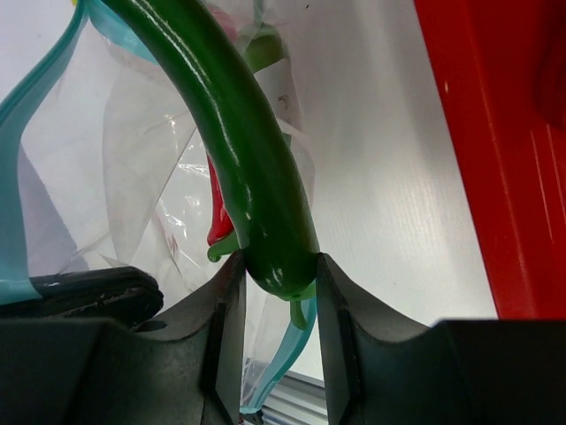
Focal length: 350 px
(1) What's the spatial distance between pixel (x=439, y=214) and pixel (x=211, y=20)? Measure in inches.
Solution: 6.4
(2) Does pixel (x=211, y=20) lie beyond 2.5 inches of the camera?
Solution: yes
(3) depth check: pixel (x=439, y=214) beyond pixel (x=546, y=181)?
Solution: yes
